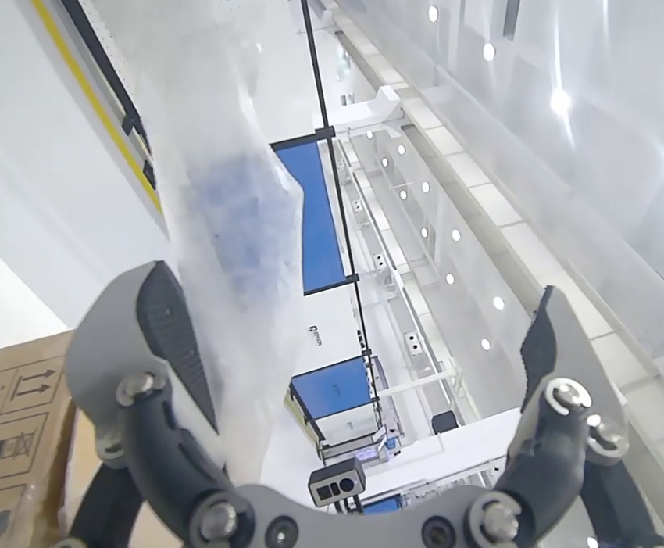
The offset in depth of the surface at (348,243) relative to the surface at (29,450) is 275 centimetres.
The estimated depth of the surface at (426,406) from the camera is 610 centimetres.
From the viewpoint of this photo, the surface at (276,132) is 224 centimetres away.
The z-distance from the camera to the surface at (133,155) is 214 centimetres.
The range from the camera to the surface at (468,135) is 629 centimetres.
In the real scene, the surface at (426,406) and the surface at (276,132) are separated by 529 centimetres, point to point.
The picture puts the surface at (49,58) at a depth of 156 centimetres.
